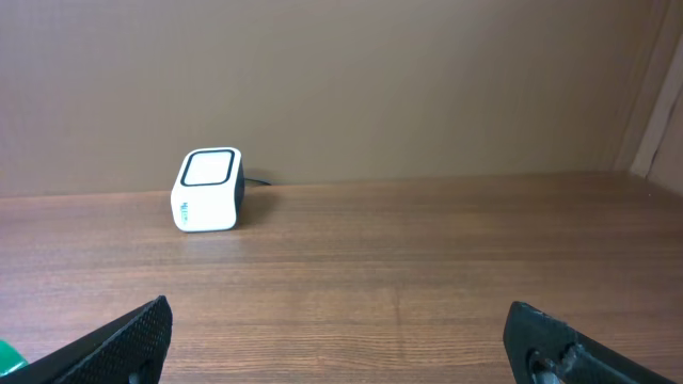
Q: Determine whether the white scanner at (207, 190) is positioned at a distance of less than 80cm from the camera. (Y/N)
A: Y
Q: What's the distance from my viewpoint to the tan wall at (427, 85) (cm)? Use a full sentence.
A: The tan wall at (427, 85) has a depth from the camera of 56.6cm.
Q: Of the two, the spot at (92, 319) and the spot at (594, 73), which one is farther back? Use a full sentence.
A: Of the spot at (92, 319) and the spot at (594, 73), the more distant from the viewpoint is the spot at (594, 73).
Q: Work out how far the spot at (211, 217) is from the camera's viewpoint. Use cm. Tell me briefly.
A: The camera is separated from the spot at (211, 217) by 48.6cm.
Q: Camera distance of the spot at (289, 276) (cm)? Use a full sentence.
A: In this image, the depth of the spot at (289, 276) is roughly 39.9cm.
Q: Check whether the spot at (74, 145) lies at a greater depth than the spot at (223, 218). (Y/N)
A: Y
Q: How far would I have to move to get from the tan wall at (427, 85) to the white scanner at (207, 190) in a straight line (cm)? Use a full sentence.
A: As the crow flies, the tan wall at (427, 85) to the white scanner at (207, 190) is 38.0cm.
